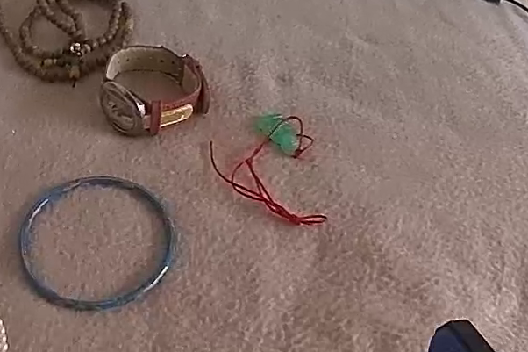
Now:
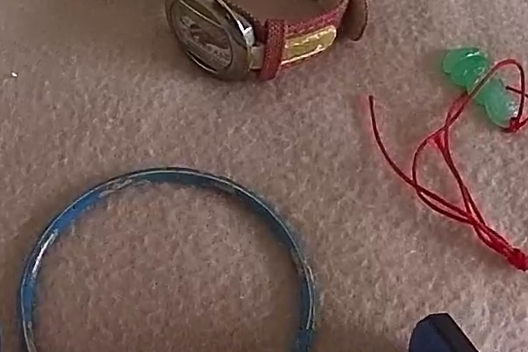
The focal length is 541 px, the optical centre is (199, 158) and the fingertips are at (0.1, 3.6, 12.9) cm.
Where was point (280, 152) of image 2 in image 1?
[159, 169]
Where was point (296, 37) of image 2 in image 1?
[168, 110]
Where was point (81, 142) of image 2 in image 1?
[52, 166]
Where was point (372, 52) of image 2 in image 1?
[215, 119]
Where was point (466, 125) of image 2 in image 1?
[267, 155]
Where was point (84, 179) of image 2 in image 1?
[55, 184]
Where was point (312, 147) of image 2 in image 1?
[176, 167]
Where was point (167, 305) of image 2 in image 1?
[98, 240]
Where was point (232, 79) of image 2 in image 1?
[135, 134]
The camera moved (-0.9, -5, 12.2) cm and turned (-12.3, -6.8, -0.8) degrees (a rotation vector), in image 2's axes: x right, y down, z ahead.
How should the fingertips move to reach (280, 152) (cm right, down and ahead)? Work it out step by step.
In image 1: (159, 169)
Lens distortion: small
Without the rotation = (159, 169) rotated by (12.3, 6.8, 0.8) degrees = (224, 51)
Disparity in y = 51 - 152 = -101 px
Pixels from centre = 51 - 158 = -107 px
Depth = (focal length · move down - pixels from centre · move ahead) / disparity = (541 · (-5) - (-107) · 12.2) / (-101) = (-2705 - (-1305.4)) / (-101) = -1399.6 / (-101) = 13.9 cm
Right of the camera = (x - centre x) · depth / focal length = (280 - 199) · 13.9 / 541 = 2.1 cm
Down from the camera = (y - centre y) · depth / focal length = (152 - 158) · 13.9 / 541 = -0.2 cm
From the fingertips = (right, down, depth) - fingertips = (2.1, -0.2, 13.9) - (0.1, 3.6, 12.9) = (2.0, -3.8, 1.0) cm
Between the fingers? no
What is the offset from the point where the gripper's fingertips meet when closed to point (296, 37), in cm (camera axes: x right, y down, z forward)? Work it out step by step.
In image 1: (168, 110)
Lens distortion: small
Without the rotation = (168, 110) rotated by (12.3, 6.8, 0.8) degrees = (234, -11)
Disparity in x = 234 - 296 = -62 px
Pixels from centre = 234 - 199 = 35 px
Depth = (focal length · move right - pixels from centre · move ahead) / disparity = (541 · (-0.9) - 35 · 12.2) / (-62) = (-486.9 - 427) / (-62) = -913.9 / (-62) = 14.7 cm
Right of the camera = (x - centre x) · depth / focal length = (296 - 199) · 14.7 / 541 = 2.6 cm
Down from the camera = (y - centre y) · depth / focal length = (37 - 158) · 14.7 / 541 = -3.3 cm
From the fingertips = (right, down, depth) - fingertips = (2.6, -3.3, 14.7) - (0.1, 3.6, 12.9) = (2.5, -6.9, 1.8) cm
Between the fingers? no
